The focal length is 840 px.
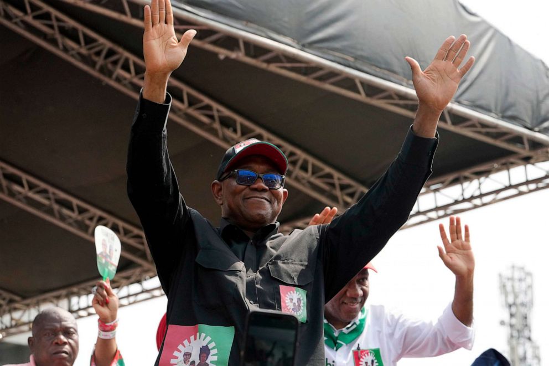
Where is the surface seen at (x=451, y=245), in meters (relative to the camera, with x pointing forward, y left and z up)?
(3.64, -0.77, -0.27)

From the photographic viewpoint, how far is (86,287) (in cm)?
1369

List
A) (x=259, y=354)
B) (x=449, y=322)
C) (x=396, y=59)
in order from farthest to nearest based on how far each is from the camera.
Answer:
1. (x=396, y=59)
2. (x=449, y=322)
3. (x=259, y=354)

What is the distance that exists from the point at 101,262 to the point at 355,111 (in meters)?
5.64

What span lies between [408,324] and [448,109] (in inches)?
202

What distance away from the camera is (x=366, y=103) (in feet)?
30.6

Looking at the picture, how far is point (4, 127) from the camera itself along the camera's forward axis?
10219 mm

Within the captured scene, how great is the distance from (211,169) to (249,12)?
153 inches

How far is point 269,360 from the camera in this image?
1094 mm

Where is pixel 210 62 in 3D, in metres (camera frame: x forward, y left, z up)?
(9.04, 0.69, 1.31)

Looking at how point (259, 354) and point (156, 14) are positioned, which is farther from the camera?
point (156, 14)

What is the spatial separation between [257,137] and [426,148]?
791 centimetres

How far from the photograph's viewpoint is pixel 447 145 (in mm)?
9969

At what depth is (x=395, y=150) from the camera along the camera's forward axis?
10188 millimetres

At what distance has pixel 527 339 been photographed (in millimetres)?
26469

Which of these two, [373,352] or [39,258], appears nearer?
[373,352]

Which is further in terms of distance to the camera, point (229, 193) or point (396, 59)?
point (396, 59)

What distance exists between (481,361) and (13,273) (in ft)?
39.1

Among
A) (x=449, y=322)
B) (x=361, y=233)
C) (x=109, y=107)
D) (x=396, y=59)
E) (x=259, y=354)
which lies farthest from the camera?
(x=109, y=107)

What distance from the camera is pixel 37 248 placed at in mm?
12930

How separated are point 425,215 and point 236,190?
8262 millimetres

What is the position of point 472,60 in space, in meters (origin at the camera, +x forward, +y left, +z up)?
(2.54, -0.60, 0.37)

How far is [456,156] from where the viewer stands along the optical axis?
10.1 meters
